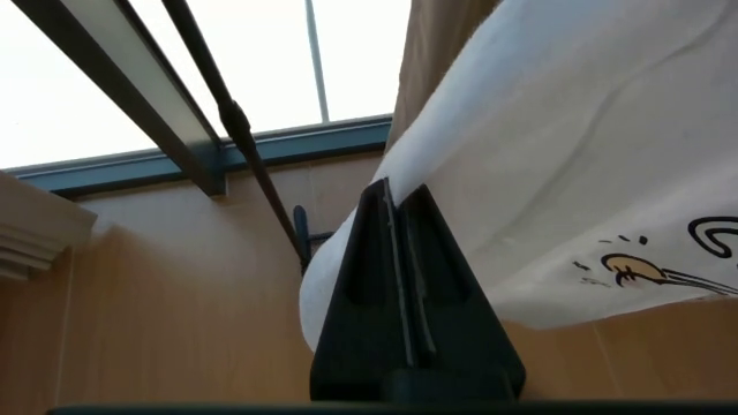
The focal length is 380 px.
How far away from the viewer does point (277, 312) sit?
about 1.200m

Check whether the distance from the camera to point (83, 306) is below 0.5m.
nope

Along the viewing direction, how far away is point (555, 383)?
about 1.142m

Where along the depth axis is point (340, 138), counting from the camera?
about 1.416m

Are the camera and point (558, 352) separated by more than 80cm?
yep

